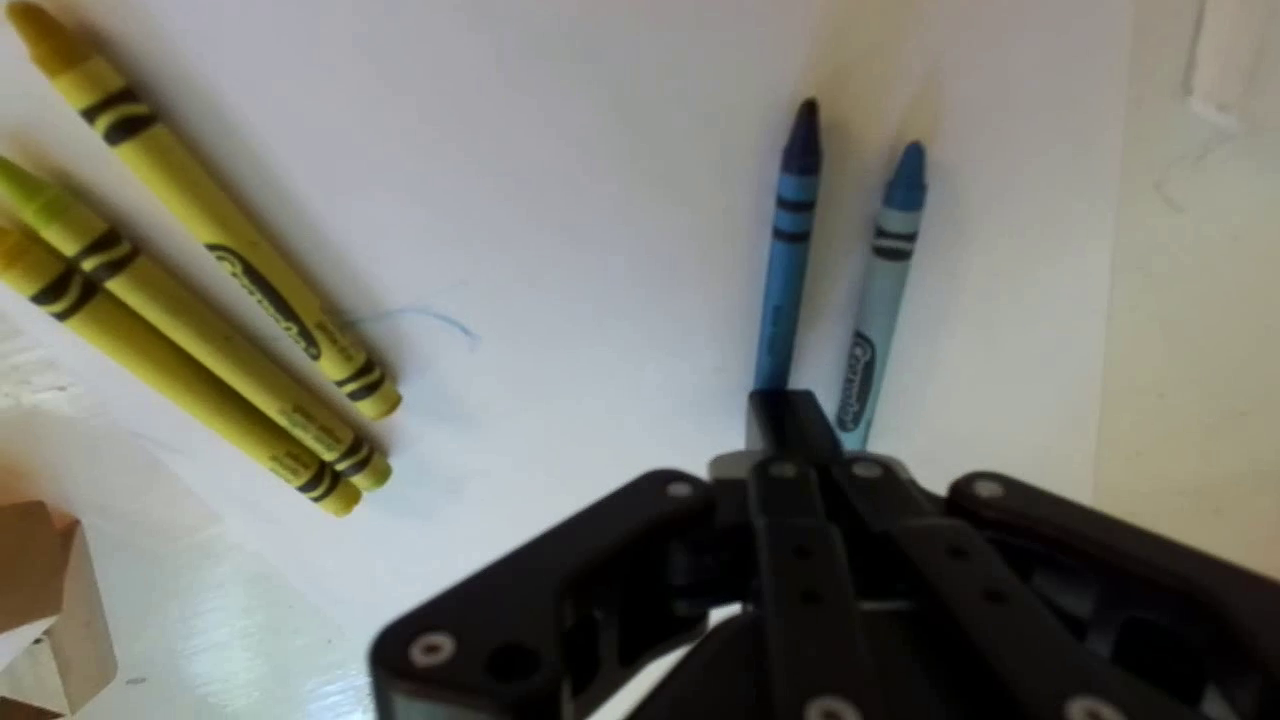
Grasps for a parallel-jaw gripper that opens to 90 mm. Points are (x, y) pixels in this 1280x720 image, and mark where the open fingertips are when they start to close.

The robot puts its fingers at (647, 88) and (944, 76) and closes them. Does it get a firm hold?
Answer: No

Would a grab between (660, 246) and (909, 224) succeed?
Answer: Yes

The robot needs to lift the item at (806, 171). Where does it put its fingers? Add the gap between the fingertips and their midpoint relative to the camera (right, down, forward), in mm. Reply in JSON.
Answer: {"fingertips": [[712, 255], [855, 246]], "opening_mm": 31, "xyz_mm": [29, -23, 152]}

